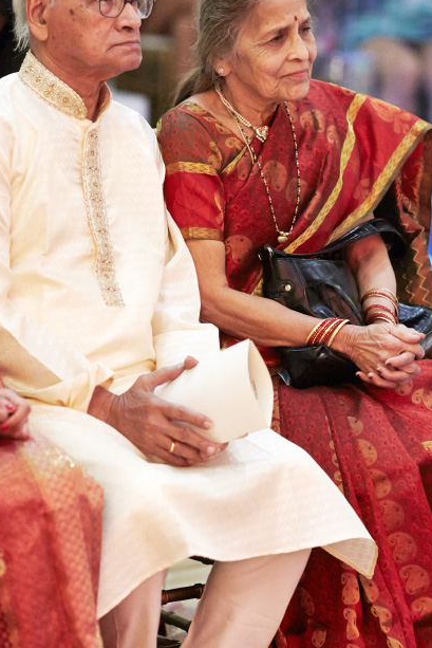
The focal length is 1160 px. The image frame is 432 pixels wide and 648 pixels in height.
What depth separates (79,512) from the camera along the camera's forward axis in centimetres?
219

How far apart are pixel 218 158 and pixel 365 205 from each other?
0.47 metres

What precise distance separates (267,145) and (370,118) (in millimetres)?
382

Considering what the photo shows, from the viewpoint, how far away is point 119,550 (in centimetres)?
226

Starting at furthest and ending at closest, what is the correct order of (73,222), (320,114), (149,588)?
(320,114) → (73,222) → (149,588)

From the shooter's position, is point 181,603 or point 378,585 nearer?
point 378,585

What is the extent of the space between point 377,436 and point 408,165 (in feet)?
3.19

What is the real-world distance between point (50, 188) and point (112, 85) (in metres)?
5.21

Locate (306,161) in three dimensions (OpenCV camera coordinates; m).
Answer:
(0.25, -0.45, 3.18)

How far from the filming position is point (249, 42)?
3.04 m

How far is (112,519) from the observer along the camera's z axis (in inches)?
89.5

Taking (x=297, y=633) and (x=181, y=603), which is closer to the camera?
(x=297, y=633)

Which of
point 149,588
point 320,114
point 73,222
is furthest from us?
point 320,114

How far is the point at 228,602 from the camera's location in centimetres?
247

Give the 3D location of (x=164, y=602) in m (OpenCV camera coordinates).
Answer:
(-0.12, 0.64, 2.68)

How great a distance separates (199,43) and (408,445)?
125 centimetres

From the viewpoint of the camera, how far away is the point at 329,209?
10.5 feet

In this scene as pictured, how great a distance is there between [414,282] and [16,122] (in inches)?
50.2

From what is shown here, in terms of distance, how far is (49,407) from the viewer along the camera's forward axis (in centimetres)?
255

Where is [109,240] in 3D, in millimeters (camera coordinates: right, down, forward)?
(-256, -201, 2789)

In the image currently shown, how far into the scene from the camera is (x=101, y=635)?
2445 millimetres

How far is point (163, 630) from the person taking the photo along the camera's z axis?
3.17m
